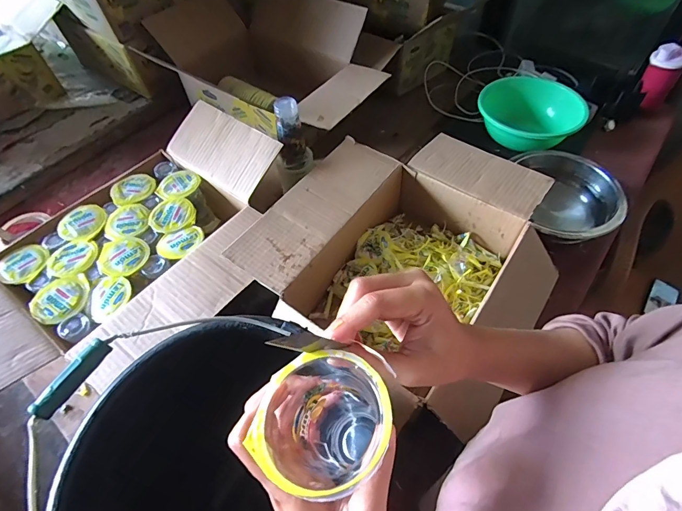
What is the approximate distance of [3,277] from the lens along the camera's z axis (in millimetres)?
584

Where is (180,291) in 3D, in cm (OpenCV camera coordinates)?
(-23.1, 5.1, 54.9)

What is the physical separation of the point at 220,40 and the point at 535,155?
2.688 ft

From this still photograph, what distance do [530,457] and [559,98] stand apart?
90.0 centimetres

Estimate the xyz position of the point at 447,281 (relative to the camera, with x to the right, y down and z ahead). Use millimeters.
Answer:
(177, 44, 621)

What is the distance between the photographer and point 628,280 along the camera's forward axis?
1190 mm

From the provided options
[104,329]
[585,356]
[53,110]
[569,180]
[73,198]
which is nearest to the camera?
[585,356]

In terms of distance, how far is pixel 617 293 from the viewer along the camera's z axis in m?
1.204

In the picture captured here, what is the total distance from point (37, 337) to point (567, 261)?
89.0cm

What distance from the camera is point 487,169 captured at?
668mm

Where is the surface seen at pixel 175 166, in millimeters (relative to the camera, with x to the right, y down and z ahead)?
(-313, -169, 725)

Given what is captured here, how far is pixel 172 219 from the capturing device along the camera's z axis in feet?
2.113

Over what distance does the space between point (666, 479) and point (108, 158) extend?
1.080 metres

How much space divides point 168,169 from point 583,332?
0.700 m

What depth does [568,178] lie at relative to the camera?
30.58 inches

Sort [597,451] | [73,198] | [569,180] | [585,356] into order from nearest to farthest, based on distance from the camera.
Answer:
[597,451] < [585,356] < [569,180] < [73,198]

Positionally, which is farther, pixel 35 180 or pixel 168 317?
pixel 35 180

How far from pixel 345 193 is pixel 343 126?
32.0 centimetres

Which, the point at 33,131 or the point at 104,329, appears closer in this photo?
the point at 104,329

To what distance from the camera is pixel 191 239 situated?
2.033 ft

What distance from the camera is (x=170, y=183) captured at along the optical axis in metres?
0.691

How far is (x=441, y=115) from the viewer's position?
980mm

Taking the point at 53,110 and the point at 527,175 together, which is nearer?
the point at 527,175
